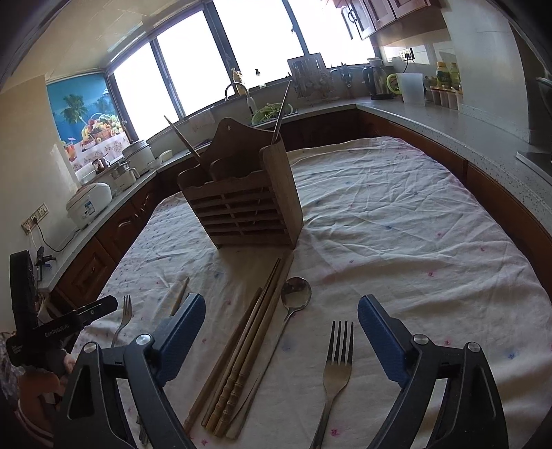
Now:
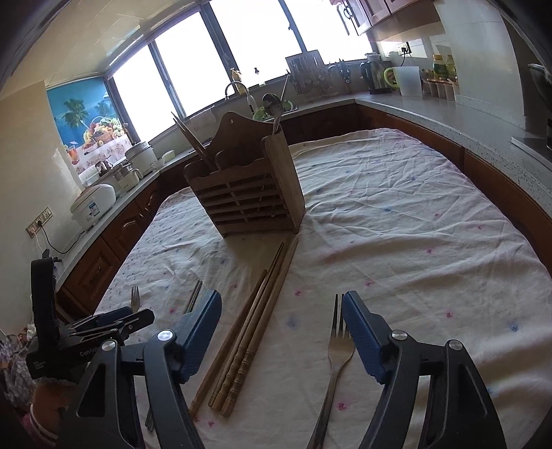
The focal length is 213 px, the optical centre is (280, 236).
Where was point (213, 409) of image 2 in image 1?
[206, 429]
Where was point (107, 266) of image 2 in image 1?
[101, 266]
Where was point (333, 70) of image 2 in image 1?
[335, 74]
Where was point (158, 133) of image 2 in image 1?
[156, 132]
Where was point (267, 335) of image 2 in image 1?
[261, 357]
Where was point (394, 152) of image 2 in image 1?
[396, 162]
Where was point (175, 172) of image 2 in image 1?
[172, 172]
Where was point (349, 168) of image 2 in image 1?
[349, 178]
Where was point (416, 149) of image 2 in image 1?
[419, 160]
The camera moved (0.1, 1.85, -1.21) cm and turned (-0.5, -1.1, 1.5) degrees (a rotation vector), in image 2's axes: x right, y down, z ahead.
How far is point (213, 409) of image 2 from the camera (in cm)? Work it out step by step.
Match in image 1: (206, 429)
Lens distortion: too large to triangulate
Depth by eye ~ 14.2 cm
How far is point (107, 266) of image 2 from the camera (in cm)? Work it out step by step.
Match in image 1: (101, 266)
Lens distortion: too large to triangulate
Depth by eye ~ 84.8 cm
